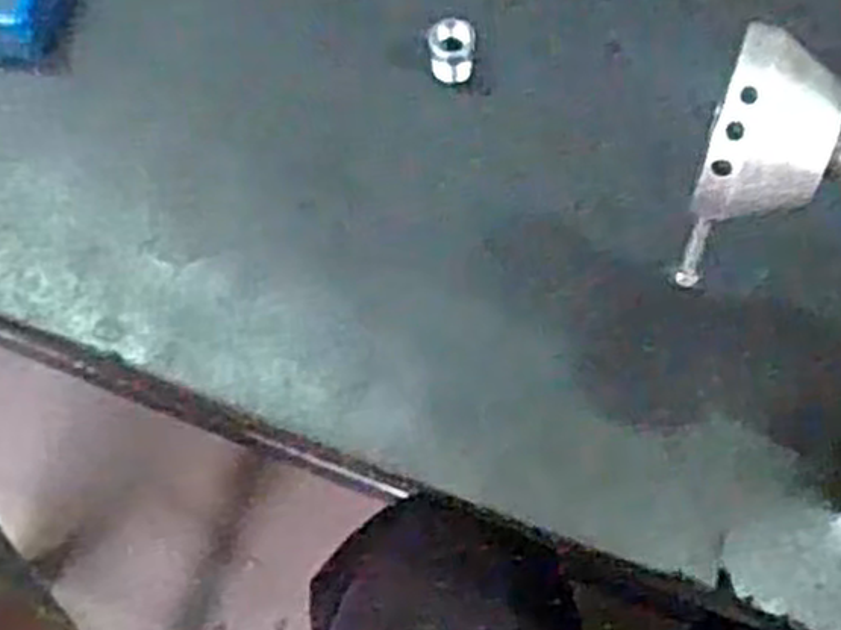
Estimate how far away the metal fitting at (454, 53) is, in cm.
49.7
